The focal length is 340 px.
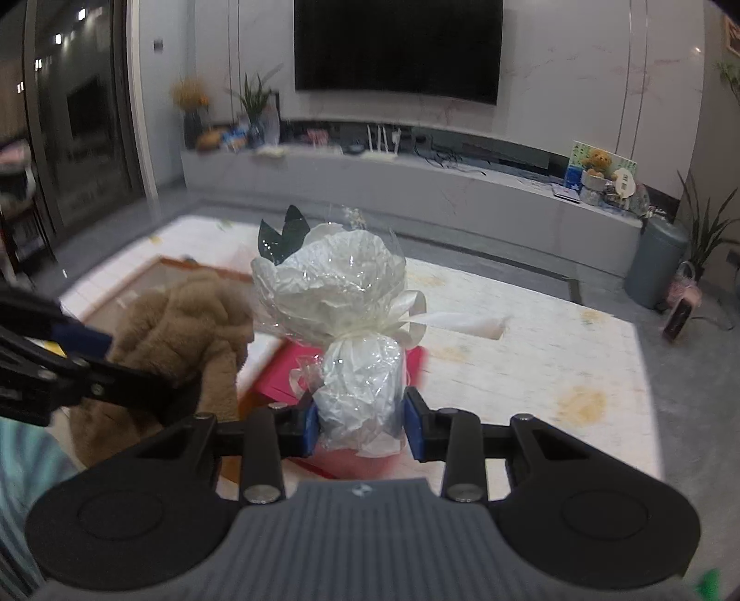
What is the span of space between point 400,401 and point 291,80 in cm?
229.8

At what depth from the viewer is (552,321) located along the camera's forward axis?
1.760 feet

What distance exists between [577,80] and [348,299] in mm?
1883

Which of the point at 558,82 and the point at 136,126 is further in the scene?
the point at 136,126

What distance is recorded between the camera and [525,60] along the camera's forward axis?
1246mm

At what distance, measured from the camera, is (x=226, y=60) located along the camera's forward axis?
182.8 cm

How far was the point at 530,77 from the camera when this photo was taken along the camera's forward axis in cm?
129.2

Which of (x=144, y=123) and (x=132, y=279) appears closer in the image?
(x=132, y=279)

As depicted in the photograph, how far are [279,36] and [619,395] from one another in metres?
2.407

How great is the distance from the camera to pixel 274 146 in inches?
79.24

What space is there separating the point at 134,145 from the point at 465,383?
111.01 inches

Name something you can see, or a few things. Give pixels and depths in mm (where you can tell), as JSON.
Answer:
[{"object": "pink lid", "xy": [282, 370]}, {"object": "long grey media bench", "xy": [416, 185], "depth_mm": 1690}, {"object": "dark wall television", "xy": [398, 46], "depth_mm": 1386}, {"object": "grey bin", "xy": [657, 259], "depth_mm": 1129}]

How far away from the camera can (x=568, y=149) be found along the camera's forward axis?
143.0 cm

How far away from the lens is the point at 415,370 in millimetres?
306

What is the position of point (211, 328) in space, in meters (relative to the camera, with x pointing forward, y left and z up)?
(0.179, 0.086, -0.009)

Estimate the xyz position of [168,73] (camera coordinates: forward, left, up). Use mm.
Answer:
(1844, 1523, 1831)

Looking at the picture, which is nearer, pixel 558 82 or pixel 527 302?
pixel 527 302

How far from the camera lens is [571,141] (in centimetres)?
139.8
